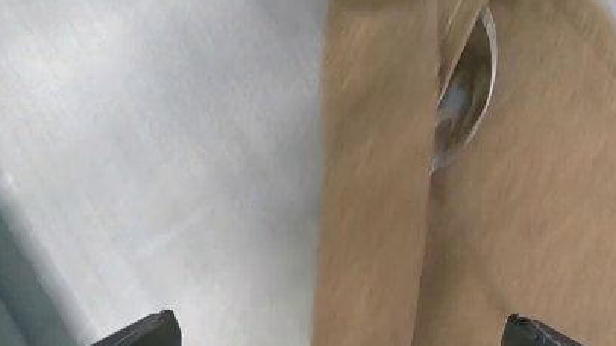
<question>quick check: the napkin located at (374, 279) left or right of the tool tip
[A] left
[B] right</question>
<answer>[B]</answer>
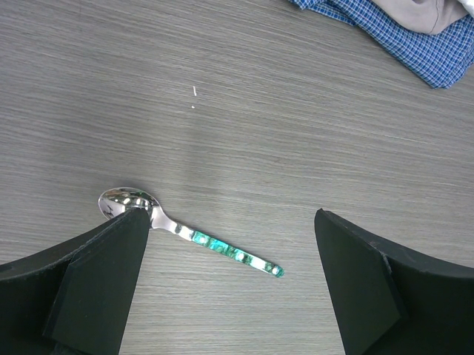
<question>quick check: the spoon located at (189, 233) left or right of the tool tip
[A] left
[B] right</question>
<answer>[A]</answer>
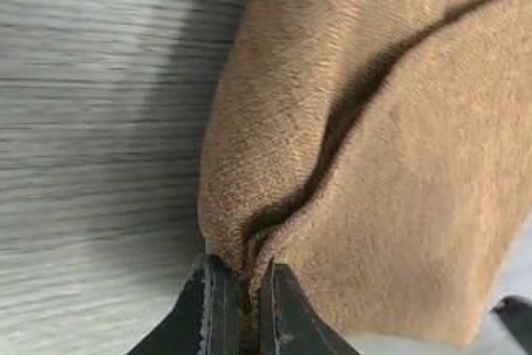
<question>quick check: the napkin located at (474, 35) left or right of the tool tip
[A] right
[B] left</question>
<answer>[A]</answer>
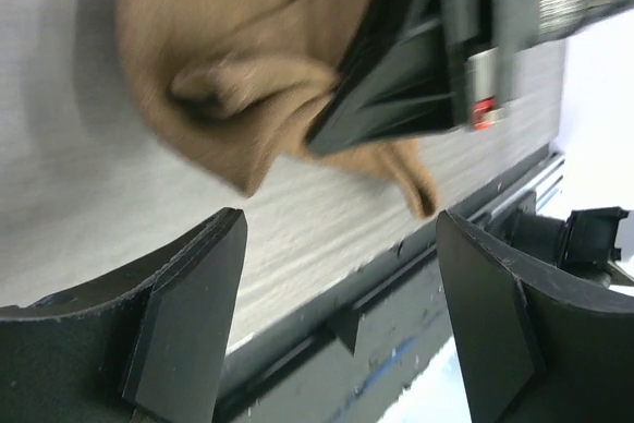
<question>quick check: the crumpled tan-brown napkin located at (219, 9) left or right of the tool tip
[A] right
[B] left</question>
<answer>[B]</answer>
